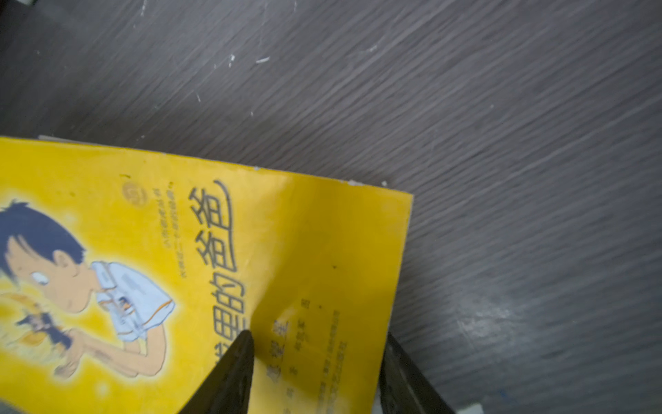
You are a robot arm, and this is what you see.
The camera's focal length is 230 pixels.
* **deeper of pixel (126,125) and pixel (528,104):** pixel (126,125)
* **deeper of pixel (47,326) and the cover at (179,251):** pixel (47,326)
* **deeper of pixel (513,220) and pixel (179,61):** pixel (179,61)
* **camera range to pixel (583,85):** 7.7 centimetres
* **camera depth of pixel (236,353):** 8.1 centimetres
